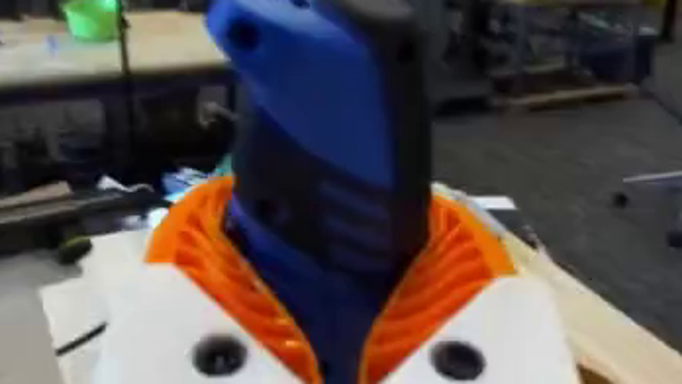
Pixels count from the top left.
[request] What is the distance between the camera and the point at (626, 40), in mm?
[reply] roughly 4749 mm
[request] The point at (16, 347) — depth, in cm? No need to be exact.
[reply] roughly 34 cm
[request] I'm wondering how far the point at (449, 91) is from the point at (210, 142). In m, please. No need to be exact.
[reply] roughly 2.15 m
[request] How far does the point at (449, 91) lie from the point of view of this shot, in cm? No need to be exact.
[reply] roughly 441 cm
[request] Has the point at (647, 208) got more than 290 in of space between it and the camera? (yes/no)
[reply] no
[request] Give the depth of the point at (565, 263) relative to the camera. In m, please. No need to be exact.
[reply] roughly 2.76 m
